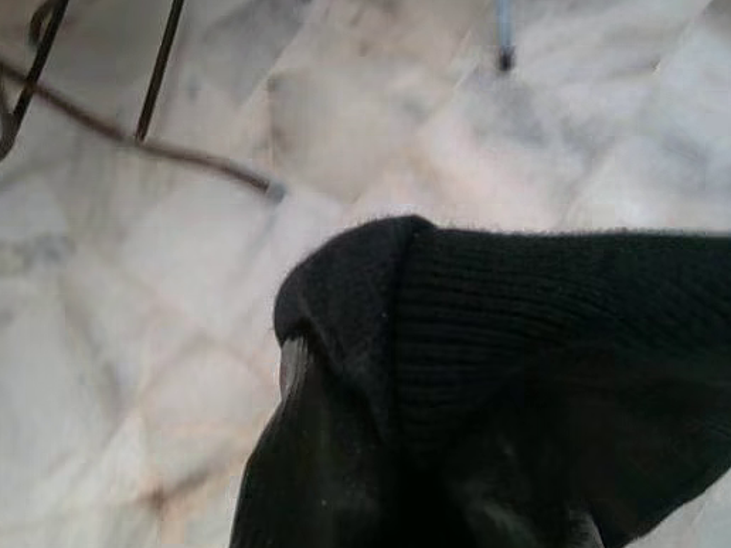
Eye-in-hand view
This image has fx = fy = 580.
For this image, determine the depth of point (x=172, y=276). (Unit: centimeters) Just the number. Answer: 87.5
Depth of point (x=565, y=77) from the viewer (centimeters)? Just the number. Answer: 90.1
Estimate depth: point (x=560, y=180). (Unit: centimeters) Just the number. Answer: 82.9
In this photo, does point (x=167, y=207) lie less than 200 cm from the point the shot was taken from? Answer: Yes
Give me the range from the camera to point (x=517, y=34). (Unit: centimeters) Just the number. Answer: 95.6
